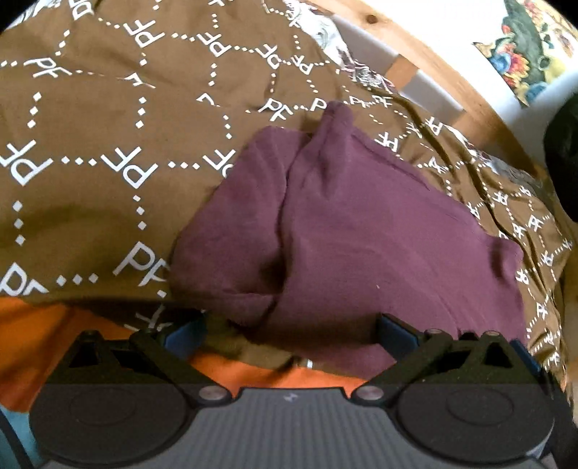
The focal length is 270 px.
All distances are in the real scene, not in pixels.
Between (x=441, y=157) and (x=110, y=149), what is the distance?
1.355 feet

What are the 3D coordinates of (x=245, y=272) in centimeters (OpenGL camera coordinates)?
(-2.7, -1.3, -15.2)

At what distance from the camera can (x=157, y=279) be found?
0.446 ft

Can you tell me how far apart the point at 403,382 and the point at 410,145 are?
344mm

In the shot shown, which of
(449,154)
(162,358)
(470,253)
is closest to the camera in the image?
(162,358)

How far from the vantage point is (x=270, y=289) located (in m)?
0.152

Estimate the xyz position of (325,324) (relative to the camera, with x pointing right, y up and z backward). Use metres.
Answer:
(0.017, -0.039, -0.133)

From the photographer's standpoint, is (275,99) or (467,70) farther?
(467,70)

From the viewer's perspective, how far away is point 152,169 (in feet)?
0.494

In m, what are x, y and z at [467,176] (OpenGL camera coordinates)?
(0.291, 0.122, -0.362)

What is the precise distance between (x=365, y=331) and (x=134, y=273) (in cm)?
13.0

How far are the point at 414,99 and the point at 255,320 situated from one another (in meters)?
0.542

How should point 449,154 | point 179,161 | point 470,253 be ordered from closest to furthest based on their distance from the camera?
1. point 179,161
2. point 470,253
3. point 449,154

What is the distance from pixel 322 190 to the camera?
21.6cm

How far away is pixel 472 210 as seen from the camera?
34.2cm

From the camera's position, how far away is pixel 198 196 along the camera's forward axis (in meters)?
0.168

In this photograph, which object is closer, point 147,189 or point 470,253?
point 147,189

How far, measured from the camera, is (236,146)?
0.200 m

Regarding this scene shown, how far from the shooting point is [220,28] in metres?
0.193

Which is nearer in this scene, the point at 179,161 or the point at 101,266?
the point at 101,266

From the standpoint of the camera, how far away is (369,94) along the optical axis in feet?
1.163

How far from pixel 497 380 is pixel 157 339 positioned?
4.55 inches

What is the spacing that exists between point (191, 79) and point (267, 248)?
0.531ft
